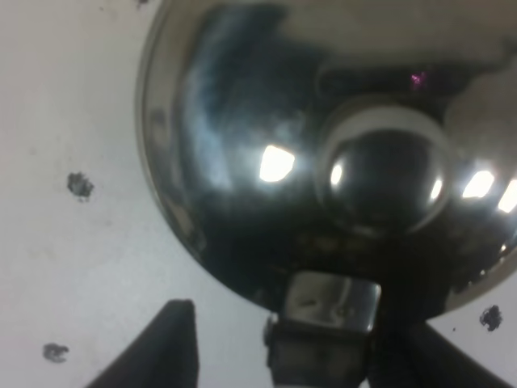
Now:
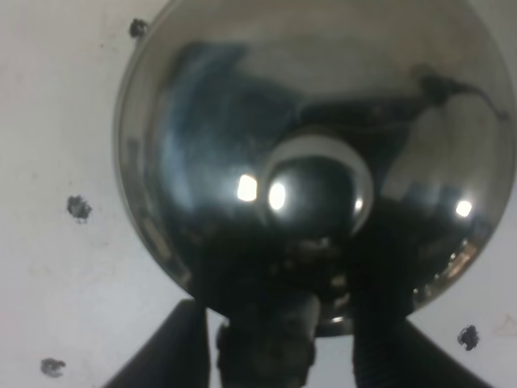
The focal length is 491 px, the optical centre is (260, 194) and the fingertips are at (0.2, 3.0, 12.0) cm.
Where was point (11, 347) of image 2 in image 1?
[12, 332]
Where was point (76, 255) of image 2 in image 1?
[78, 236]
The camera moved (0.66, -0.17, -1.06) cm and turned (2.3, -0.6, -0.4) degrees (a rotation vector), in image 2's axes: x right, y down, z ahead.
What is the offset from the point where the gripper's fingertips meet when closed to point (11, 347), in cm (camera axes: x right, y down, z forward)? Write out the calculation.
In image 1: (12, 332)
Lens distortion: small
Without the rotation = (12, 332) rotated by (-2.3, 0.6, 0.4) degrees = (14, 351)
Shift in y = 351 - 347 = 4 px, too small to triangulate
Estimated depth ~ 20.8 cm
Right of the camera ~ -10.4 cm
Down from the camera ~ 6.4 cm
Offset = (right, down, depth) - fingertips = (-10.4, 6.4, 20.8) - (0.2, 3.0, 12.0) = (-10.6, 3.4, 8.8) cm
Between the fingers? no
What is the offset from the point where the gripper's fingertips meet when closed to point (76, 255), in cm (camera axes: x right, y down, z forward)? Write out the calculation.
In image 1: (78, 236)
Lens distortion: small
Without the rotation = (78, 236) rotated by (-2.3, 0.6, 0.4) degrees = (83, 254)
Shift in x = 83 - 76 = 7 px, too small to triangulate
Estimated depth ~ 19.6 cm
Right of the camera = (x - centre x) * depth / focal length = (76 - 260) * 19.6 / 491 = -7.3 cm
Down from the camera = (y - centre y) * depth / focal length = (255 - 194) * 19.6 / 491 = 2.4 cm
Offset = (right, down, depth) - fingertips = (-7.3, 2.4, 19.6) - (0.2, 3.0, 12.0) = (-7.5, -0.6, 7.6) cm
Between the fingers? no
